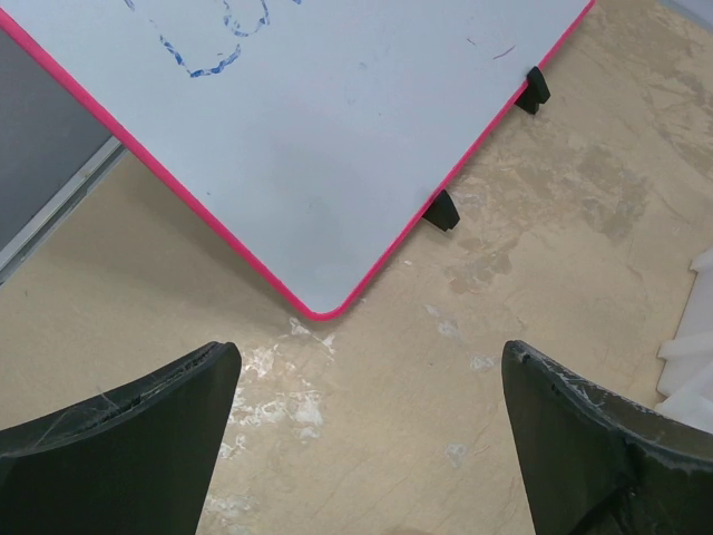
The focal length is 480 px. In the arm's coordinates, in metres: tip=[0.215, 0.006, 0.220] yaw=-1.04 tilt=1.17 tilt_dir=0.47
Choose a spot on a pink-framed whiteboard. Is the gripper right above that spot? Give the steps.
Pink-framed whiteboard: at (304, 110)
Where the gripper would land: (337, 402)
Offset right in the image ≈ -0.032 m
Offset up in the image ≈ 0.161 m
Image right, in the arm's axes = (cos(yaw), sin(yaw)) = (cos(-1.04), sin(-1.04)) = (0.506, -0.862)
Image up, in the arm's axes = (-sin(yaw), cos(yaw)) = (0.862, 0.506)
Move = offset right * image right + offset up * image up = -0.032 * (0.506, -0.862) + 0.161 * (0.862, 0.506) = (0.123, 0.109) m
Target = tip + move = (0.215, 0.006) + (0.123, 0.109) = (0.338, 0.115) m
Distance to move = sqrt(0.123^2 + 0.109^2) = 0.164 m
Lined up (within 0.02 m)? 0.164 >= 0.02, so no
